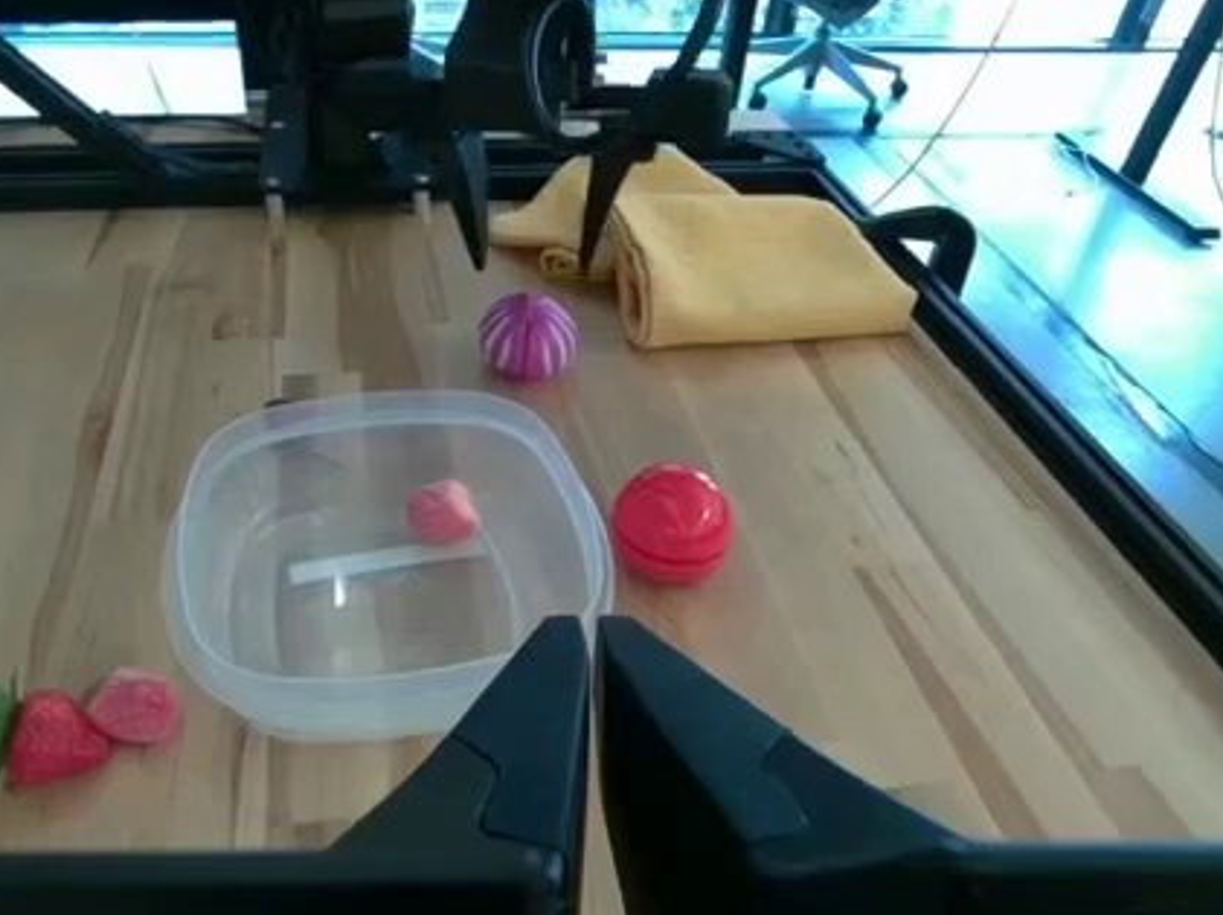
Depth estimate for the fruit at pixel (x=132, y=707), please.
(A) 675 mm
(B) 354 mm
(B) 354 mm
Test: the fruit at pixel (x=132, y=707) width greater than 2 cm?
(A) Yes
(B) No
(A) Yes
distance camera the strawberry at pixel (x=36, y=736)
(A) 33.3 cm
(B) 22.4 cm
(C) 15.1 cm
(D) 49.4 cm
(A) 33.3 cm
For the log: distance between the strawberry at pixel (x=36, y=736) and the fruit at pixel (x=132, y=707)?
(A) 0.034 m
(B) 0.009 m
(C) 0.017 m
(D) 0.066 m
(A) 0.034 m
